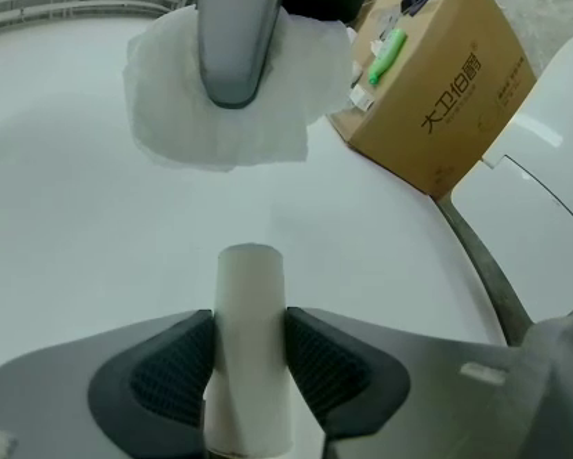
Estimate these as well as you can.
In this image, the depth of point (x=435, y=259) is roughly 19.5 inches.
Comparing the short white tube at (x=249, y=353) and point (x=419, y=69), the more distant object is point (x=419, y=69).
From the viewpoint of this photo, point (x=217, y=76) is 2.8 inches away.
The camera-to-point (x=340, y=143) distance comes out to 26.5 inches.
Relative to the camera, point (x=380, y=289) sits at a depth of 12.3 inches.
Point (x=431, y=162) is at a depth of 29.3 inches.
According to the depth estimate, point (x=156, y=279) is 6.4 inches from the camera.
